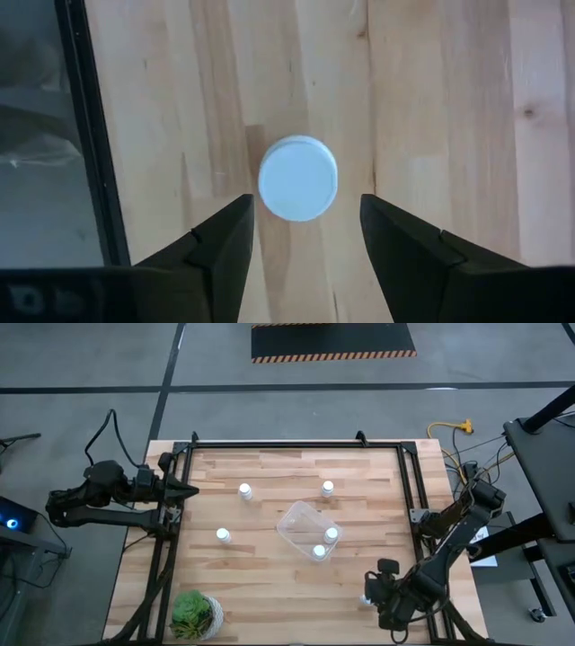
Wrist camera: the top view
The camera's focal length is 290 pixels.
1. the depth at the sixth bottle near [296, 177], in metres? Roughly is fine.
0.13 metres.
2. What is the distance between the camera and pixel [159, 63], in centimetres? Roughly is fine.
20 centimetres.
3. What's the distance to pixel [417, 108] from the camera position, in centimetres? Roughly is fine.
19 centimetres.
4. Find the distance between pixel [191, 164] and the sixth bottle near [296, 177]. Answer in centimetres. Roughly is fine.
10 centimetres.
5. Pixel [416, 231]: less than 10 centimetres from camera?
Yes.
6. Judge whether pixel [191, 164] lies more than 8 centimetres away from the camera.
Yes.
